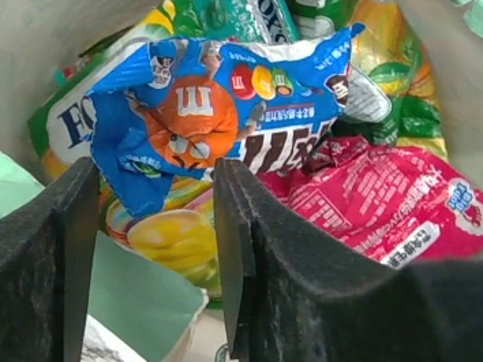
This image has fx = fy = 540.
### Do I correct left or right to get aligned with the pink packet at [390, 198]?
Pretty sure it's right.

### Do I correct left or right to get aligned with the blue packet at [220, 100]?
Pretty sure it's right.

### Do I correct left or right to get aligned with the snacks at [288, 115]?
Pretty sure it's right.

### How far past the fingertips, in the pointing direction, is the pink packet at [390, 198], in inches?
The pink packet at [390, 198]: 1.0 in.

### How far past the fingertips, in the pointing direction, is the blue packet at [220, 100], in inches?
Still 1.3 in.

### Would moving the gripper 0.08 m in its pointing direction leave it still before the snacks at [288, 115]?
no

